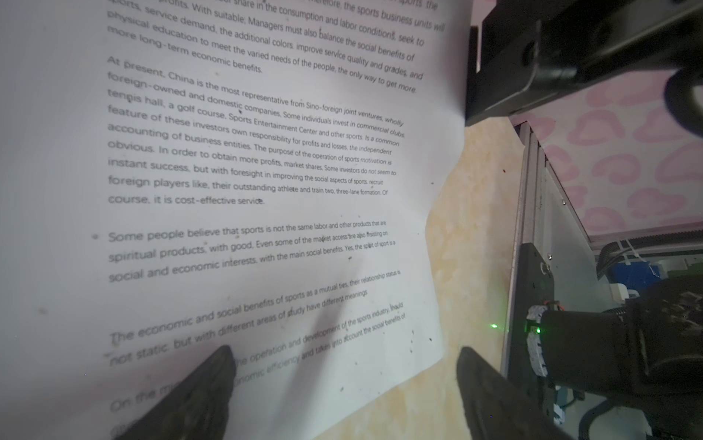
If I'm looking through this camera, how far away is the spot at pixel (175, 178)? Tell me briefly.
The spot at pixel (175, 178) sits 9.4 centimeters from the camera.
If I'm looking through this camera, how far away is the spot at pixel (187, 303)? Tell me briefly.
The spot at pixel (187, 303) sits 9.0 centimeters from the camera.
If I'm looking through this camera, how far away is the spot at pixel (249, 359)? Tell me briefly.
The spot at pixel (249, 359) sits 10.0 centimeters from the camera.
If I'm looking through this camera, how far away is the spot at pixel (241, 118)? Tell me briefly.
The spot at pixel (241, 118) sits 11.4 centimeters from the camera.
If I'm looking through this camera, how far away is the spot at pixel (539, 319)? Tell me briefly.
The spot at pixel (539, 319) sits 24.1 centimeters from the camera.
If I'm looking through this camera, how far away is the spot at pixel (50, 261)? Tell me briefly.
The spot at pixel (50, 261) sits 7.1 centimeters from the camera.
